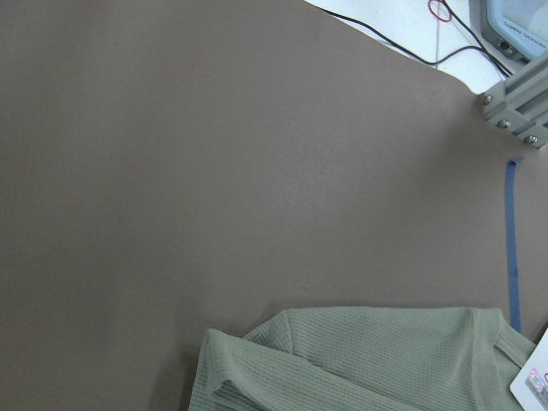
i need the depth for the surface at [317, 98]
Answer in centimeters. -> 34.1 cm.
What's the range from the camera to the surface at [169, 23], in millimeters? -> 309 mm.
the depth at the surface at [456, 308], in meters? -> 0.316 m.
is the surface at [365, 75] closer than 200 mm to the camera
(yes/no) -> No.
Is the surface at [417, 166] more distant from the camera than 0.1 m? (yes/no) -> Yes.
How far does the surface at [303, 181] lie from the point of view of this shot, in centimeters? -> 30.5 cm.
